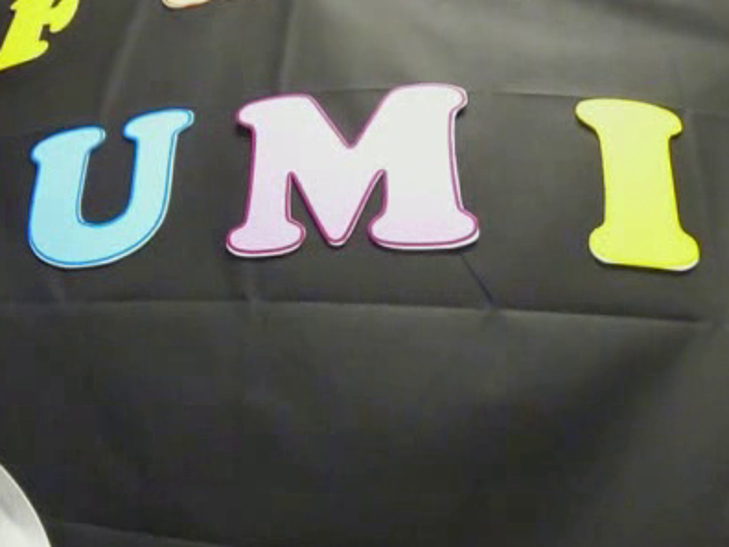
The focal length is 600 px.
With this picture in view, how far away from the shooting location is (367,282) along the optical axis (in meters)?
0.836

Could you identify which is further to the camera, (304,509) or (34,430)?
(34,430)

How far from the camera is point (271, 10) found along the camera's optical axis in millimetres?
1108

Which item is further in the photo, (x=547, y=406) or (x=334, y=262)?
(x=334, y=262)

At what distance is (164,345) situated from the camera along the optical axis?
850 millimetres

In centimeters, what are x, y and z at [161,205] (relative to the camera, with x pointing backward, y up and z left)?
(-95.1, 14.0, 32.7)

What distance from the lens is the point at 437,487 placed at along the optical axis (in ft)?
2.344

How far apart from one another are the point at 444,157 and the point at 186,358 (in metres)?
0.508

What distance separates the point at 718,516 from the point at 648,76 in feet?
2.654

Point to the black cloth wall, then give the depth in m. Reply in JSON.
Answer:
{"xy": [348, 465], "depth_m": 0.742}

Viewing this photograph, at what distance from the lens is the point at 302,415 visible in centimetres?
77.7

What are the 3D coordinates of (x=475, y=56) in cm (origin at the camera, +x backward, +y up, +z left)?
(-97.7, 44.1, -18.8)

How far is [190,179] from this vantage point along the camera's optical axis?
3.148 ft

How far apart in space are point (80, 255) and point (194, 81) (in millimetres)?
421

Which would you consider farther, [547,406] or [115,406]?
[115,406]

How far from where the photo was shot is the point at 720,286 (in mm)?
762

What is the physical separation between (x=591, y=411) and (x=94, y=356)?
28.79 inches

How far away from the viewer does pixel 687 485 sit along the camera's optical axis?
66.5 cm
